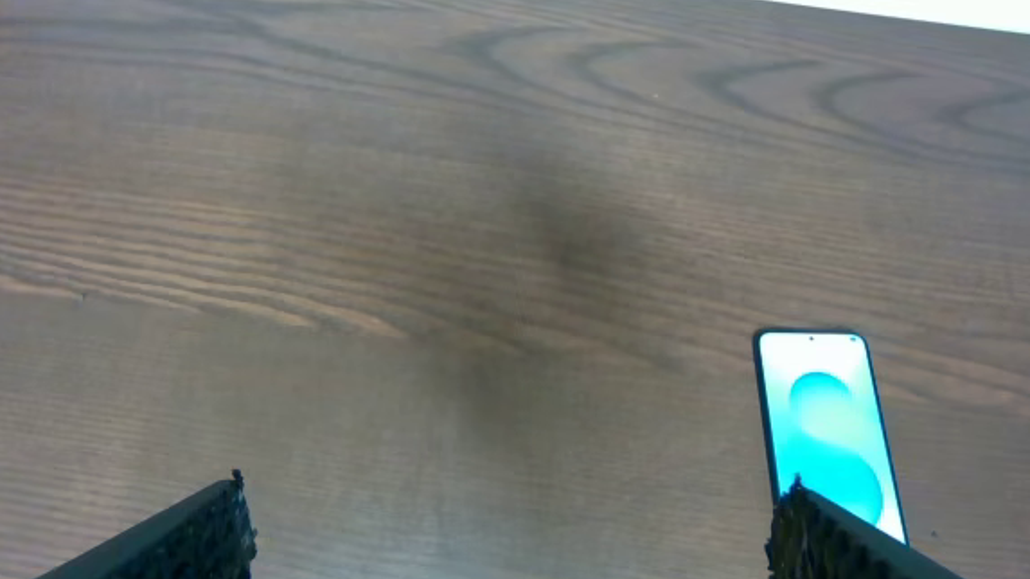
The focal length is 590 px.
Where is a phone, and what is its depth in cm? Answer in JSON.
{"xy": [824, 428], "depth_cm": 36.5}
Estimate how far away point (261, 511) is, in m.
0.34
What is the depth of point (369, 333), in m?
0.38
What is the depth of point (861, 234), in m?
0.43
